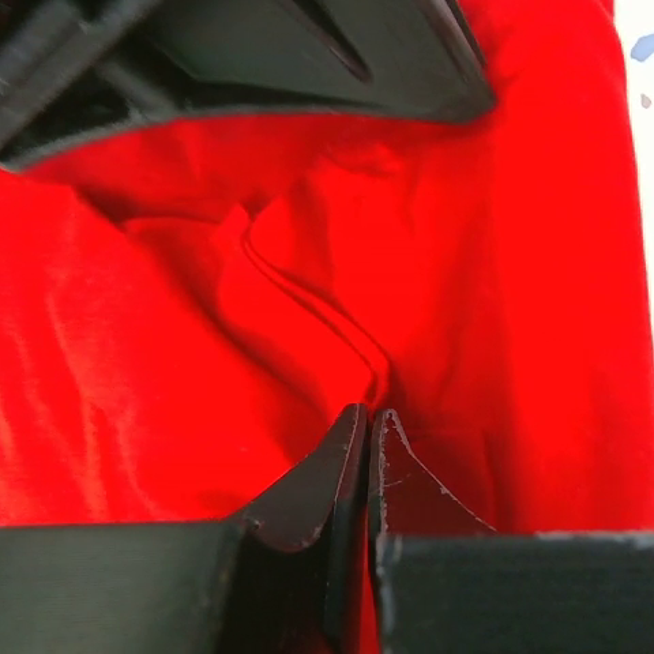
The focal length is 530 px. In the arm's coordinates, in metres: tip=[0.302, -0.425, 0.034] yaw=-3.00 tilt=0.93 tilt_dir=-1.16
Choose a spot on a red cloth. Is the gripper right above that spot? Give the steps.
Red cloth: at (181, 293)
Spot straight below the gripper: (390, 413)
Offset right in the picture ≈ -0.069 m
Offset up in the picture ≈ 0.037 m
Picture right, in the arm's axes = (cos(yaw), sin(yaw)) = (cos(-3.00), sin(-3.00)) = (-0.990, -0.141)
Picture up, in the arm's axes = (-sin(yaw), cos(yaw)) = (0.141, -0.990)
Move = offset right · picture right + offset up · picture up = -0.069 · (-0.990, -0.141) + 0.037 · (0.141, -0.990) = (0.074, -0.027) m
Goal = tip + move = (0.302, -0.425) + (0.074, -0.027) = (0.376, -0.452) m
Length of the move = √(0.074² + (-0.027)²) = 0.079 m
Lined up (within 0.02 m)? 0.079 ≥ 0.02, so no
